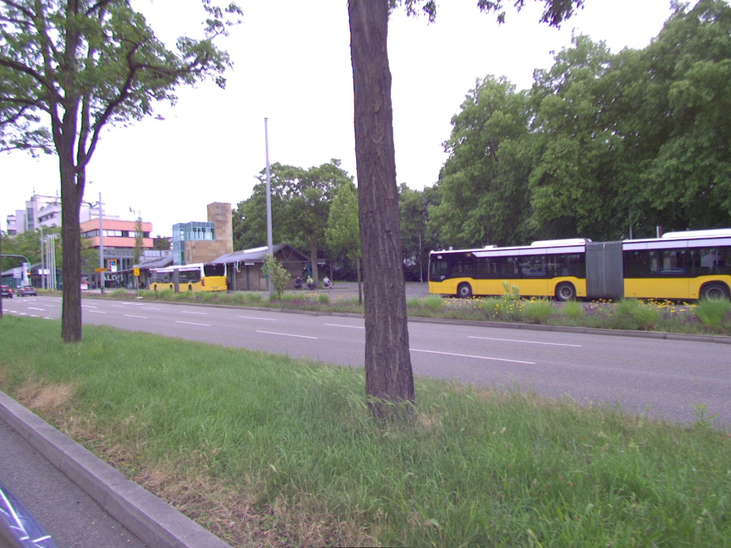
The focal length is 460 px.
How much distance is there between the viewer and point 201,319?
20407 millimetres

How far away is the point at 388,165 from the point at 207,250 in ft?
202

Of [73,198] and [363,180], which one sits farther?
[73,198]

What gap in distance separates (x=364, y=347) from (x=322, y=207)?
34.2 m

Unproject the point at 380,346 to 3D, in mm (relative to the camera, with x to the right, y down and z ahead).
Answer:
(355, 1639, 10637)

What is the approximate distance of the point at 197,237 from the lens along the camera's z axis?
61139 millimetres

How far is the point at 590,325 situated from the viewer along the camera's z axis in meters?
13.7

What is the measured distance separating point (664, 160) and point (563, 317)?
498 inches

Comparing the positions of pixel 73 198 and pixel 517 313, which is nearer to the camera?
pixel 73 198

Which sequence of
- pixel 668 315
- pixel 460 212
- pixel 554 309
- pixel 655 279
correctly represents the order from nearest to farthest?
pixel 668 315 < pixel 554 309 < pixel 655 279 < pixel 460 212

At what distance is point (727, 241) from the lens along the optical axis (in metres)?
18.2

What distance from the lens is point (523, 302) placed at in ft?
49.7

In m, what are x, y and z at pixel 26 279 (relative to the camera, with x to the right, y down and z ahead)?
(-56.04, 0.87, 75.47)

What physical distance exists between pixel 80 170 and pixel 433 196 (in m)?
49.4

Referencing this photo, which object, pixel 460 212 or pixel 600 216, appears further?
pixel 460 212

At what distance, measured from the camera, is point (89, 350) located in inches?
340

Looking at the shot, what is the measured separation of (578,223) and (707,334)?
17.5 m

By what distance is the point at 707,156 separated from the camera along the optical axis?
68.3 ft

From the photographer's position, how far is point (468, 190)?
31.2 meters

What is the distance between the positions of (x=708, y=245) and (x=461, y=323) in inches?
442

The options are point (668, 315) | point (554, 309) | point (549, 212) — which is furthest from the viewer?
point (549, 212)

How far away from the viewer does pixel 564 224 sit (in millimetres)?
27479

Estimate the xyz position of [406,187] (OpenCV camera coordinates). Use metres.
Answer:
(6.01, -12.36, 66.75)
